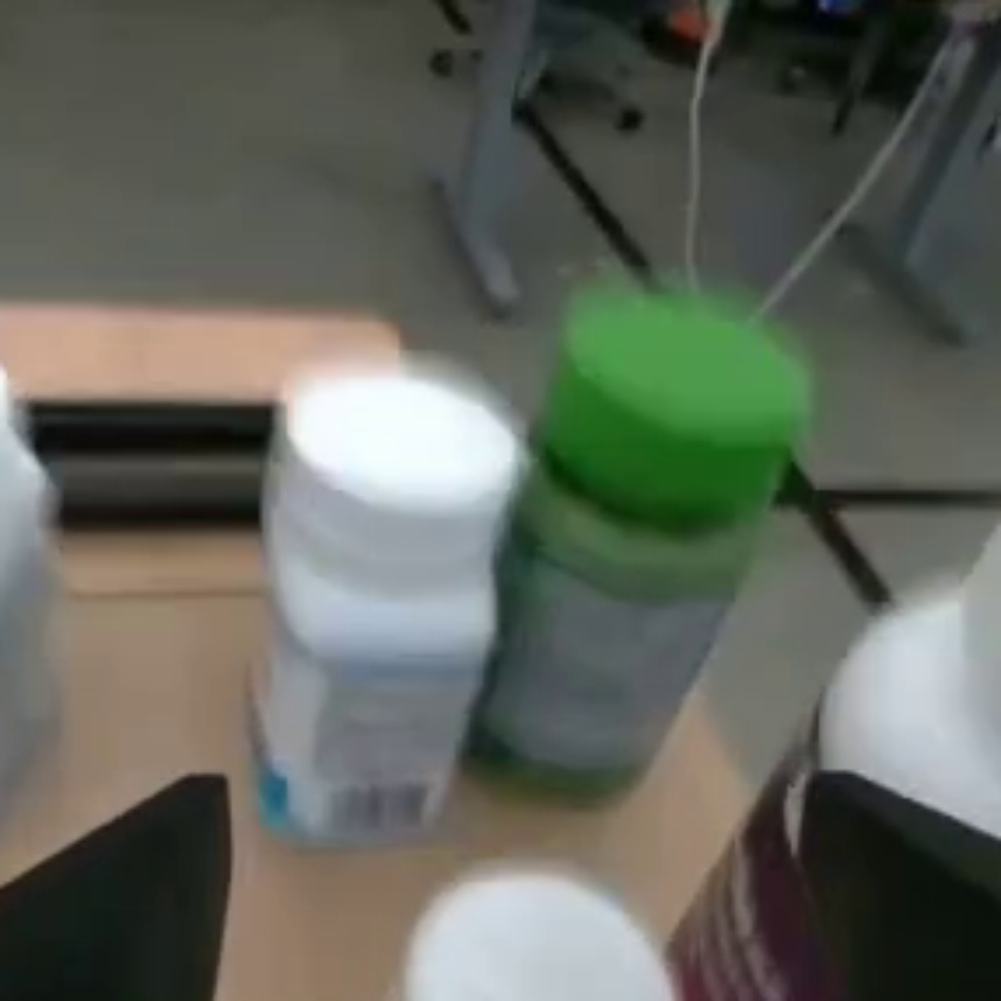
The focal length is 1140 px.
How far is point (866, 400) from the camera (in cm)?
241.9
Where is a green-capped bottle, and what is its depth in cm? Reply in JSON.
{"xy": [638, 544], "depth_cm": 18.8}
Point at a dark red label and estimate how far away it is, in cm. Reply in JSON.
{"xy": [754, 992], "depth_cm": 15.0}
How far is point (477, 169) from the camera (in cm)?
250.9
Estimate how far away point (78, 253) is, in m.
2.28
